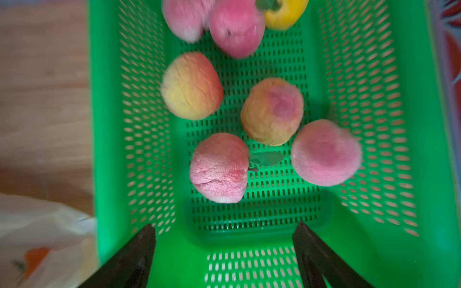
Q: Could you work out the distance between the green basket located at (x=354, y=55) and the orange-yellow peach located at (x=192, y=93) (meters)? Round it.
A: 0.18 m
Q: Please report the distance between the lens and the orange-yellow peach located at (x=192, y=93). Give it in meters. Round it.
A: 0.16 m
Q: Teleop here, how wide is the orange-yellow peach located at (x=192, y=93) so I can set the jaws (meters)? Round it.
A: 0.06 m
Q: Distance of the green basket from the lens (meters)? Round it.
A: 0.17 m
